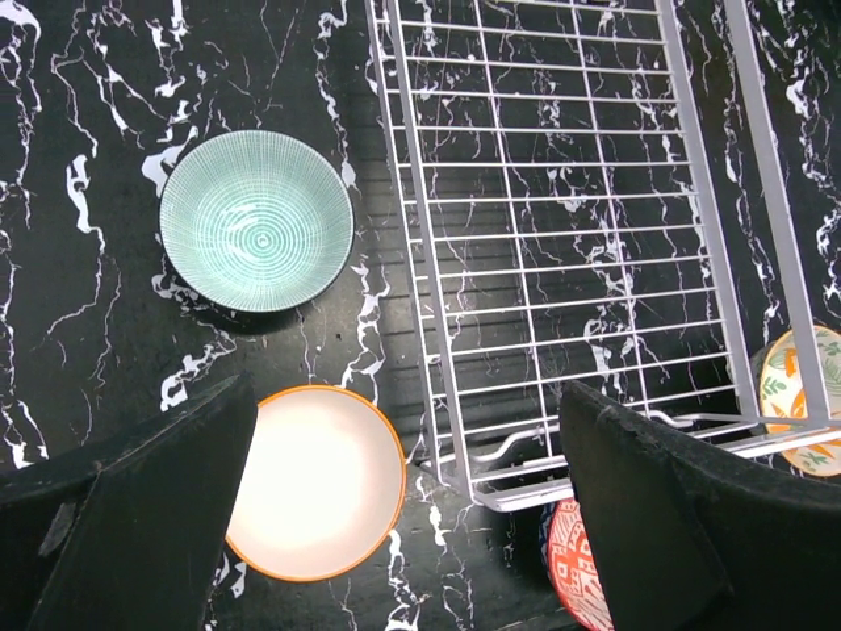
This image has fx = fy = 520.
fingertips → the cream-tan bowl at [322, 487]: 21 cm.
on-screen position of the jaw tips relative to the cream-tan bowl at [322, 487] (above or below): Above.
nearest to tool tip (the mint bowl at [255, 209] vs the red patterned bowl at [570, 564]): The mint bowl.
